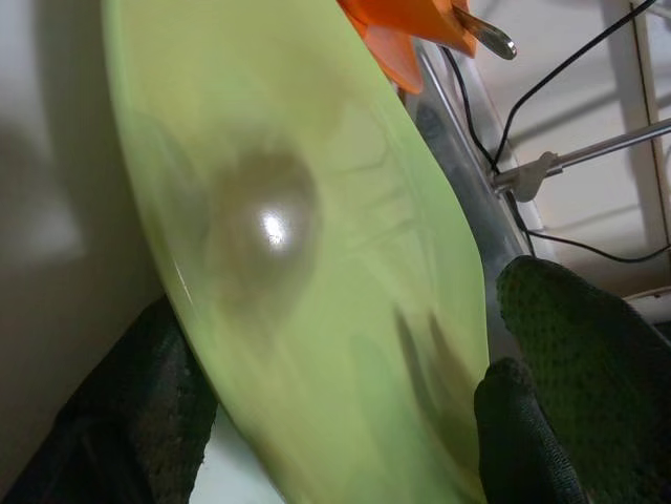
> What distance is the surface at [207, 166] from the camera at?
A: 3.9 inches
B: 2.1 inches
A
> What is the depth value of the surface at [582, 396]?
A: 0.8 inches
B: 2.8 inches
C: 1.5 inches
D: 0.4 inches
B
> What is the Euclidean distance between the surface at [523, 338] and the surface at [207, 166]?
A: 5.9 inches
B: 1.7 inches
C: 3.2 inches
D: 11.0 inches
C
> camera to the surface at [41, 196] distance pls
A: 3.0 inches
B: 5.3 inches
A
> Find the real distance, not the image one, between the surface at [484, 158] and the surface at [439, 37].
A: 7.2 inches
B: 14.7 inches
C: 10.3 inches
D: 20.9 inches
B
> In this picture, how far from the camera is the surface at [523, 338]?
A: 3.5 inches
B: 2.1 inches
A
